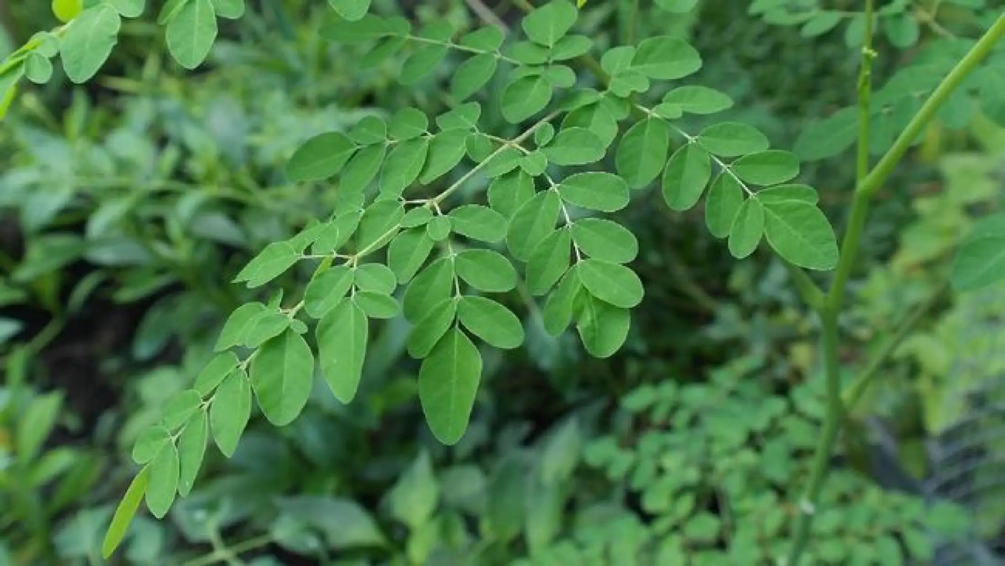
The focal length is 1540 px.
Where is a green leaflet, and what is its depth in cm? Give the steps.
Position in the image: (449, 385)
Edge pixels: (443, 442), (455, 328)
Apparent span = √((455 − 443)² + (442 − 328)²) = 115 px
Actual span ≈ 2.3 cm
Distance = focal length × actual span / apparent span = 1540 × 2.3 / 115 = 30.8 cm
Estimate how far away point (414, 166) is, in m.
0.34
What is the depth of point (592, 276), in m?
0.32
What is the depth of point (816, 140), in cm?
39.9
